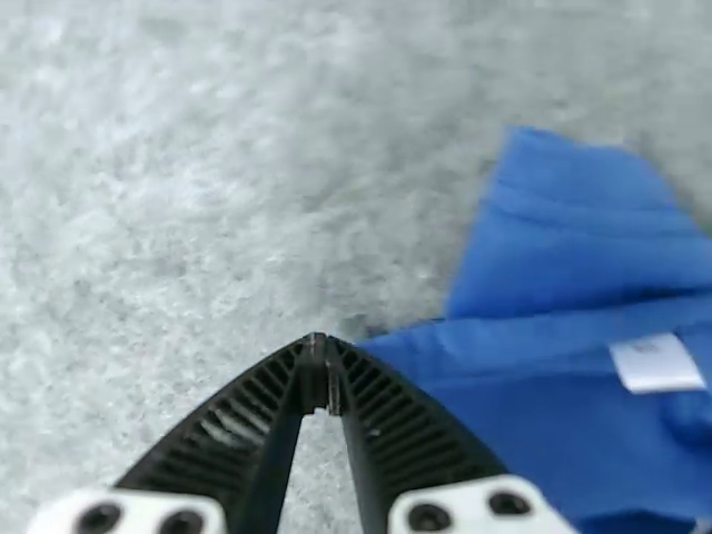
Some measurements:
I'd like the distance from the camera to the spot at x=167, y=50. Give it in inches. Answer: 4.4in
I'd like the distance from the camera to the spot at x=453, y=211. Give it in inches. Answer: 4.9in
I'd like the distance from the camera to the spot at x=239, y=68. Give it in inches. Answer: 4.4in
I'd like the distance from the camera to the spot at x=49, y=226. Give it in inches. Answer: 4.9in
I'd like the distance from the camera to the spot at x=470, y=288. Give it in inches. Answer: 4.8in
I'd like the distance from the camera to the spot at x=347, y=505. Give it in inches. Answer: 6.0in
